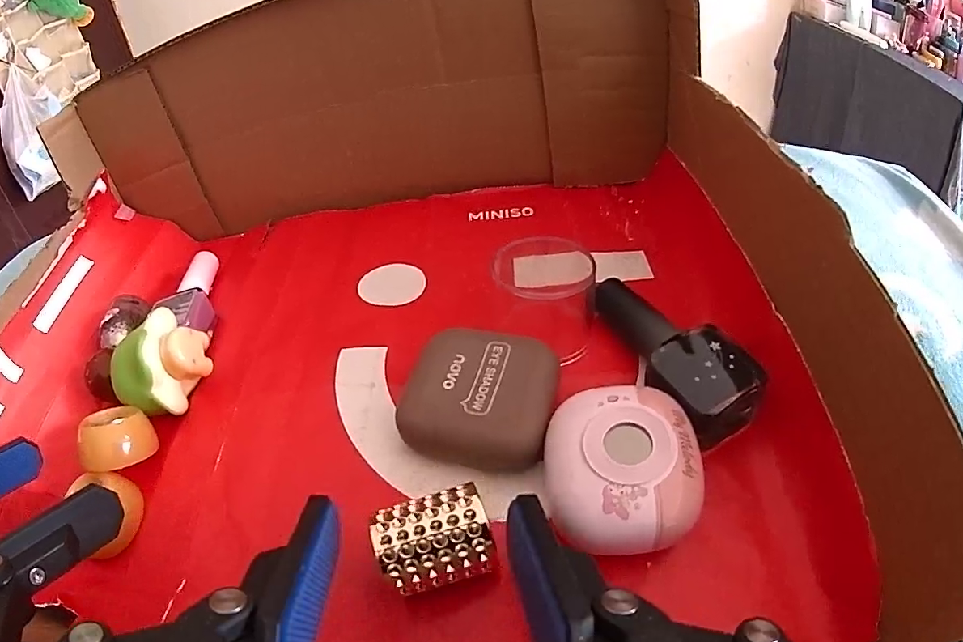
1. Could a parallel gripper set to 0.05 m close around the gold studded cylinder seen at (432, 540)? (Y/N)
Y
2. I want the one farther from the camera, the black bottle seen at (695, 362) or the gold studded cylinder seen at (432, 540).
the black bottle
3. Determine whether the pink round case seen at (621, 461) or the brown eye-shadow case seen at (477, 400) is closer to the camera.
the pink round case
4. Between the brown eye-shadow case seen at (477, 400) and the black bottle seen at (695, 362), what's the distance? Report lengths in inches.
about 2.9 in
